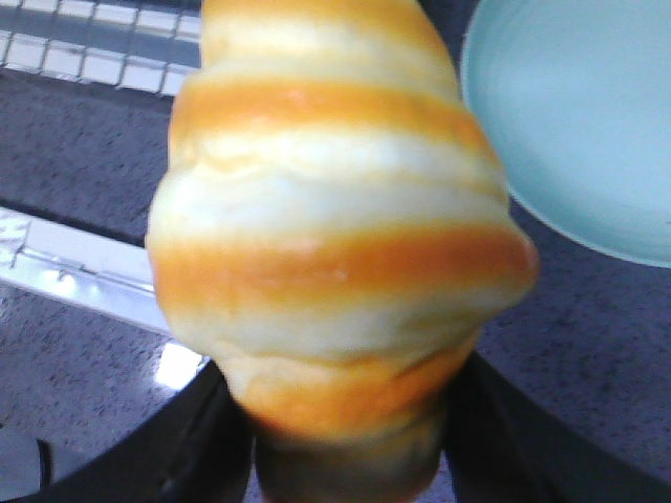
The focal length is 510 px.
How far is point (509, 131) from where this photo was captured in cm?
28.5

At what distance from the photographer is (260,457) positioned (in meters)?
0.092

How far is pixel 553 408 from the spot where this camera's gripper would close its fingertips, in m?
0.189

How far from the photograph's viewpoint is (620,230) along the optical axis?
0.265m

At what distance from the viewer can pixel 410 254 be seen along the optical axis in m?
0.075

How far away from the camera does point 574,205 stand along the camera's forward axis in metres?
0.274

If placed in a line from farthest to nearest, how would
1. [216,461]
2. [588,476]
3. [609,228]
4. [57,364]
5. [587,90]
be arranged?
[57,364] > [587,90] > [609,228] > [216,461] > [588,476]

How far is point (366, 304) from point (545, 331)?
226 millimetres

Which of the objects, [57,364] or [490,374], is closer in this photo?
[490,374]

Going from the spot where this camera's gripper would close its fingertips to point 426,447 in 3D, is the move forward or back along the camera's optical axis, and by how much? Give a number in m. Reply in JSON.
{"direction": "back", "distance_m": 0.024}

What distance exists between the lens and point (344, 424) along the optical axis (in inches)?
3.17

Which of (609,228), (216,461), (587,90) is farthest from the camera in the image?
(587,90)

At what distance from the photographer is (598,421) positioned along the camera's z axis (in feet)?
0.844

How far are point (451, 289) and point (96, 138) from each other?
31.9cm

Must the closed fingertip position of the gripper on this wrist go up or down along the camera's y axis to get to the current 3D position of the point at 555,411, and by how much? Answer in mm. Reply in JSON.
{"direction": "down", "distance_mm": 54}

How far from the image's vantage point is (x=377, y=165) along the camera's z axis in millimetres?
78

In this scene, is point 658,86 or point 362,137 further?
point 658,86

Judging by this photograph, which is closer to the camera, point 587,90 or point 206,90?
point 206,90

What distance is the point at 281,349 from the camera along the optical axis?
77mm

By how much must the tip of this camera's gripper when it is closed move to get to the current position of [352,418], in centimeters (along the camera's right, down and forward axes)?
(0.0, -0.4, -3.6)

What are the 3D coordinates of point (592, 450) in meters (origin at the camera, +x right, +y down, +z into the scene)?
(0.036, 0.029, 0.072)

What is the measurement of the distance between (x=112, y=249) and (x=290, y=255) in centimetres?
24.0

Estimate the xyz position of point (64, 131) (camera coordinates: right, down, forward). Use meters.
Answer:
(-0.176, -0.071, 0.343)

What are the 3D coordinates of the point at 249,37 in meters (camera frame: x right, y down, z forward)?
(-0.014, -0.034, 0.086)

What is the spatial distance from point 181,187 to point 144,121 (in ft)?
0.915

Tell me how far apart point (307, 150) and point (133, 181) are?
27.9 cm

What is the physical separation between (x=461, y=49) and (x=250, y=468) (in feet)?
0.896
